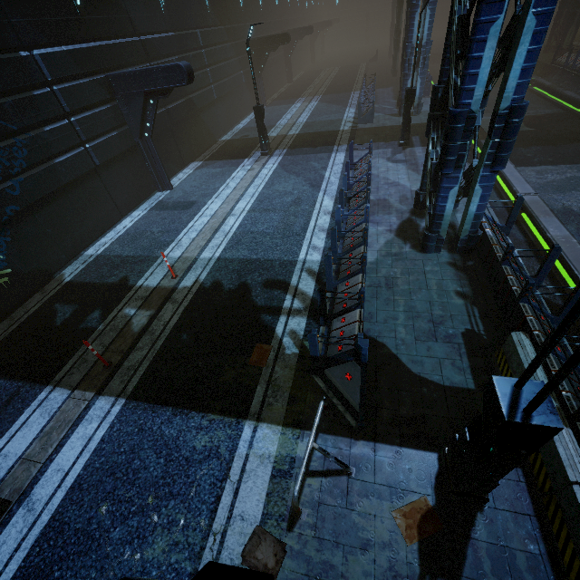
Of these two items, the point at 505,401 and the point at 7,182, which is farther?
the point at 7,182

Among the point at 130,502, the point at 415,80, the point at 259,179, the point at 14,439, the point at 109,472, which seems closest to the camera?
the point at 130,502

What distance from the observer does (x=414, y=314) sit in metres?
6.92

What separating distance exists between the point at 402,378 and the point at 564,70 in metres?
31.3

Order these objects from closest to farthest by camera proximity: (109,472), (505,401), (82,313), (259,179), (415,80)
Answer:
(505,401) → (109,472) → (82,313) → (259,179) → (415,80)

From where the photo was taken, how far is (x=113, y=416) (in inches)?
237

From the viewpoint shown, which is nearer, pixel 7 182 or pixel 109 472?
pixel 109 472

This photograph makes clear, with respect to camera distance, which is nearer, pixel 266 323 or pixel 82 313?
pixel 266 323

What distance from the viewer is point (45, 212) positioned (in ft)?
32.9

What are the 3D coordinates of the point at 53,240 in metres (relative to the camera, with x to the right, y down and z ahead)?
(-8.42, -1.76, 10.30)

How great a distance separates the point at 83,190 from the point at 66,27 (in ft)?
18.4

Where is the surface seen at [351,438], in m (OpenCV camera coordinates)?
(1.08, 2.61, 5.11)

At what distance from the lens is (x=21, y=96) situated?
8.99 meters

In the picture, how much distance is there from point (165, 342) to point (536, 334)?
7.93 metres

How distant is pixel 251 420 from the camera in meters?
5.57

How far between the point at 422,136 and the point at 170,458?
59.5 feet

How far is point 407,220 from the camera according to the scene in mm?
9930

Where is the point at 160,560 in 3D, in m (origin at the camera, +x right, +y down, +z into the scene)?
(-1.89, 3.95, 4.24)

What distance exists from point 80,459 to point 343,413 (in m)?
5.03

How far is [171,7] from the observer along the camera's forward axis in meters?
15.6

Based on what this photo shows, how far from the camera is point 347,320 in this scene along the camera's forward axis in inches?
249

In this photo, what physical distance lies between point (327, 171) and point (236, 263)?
24.6 ft

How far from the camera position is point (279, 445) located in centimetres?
518
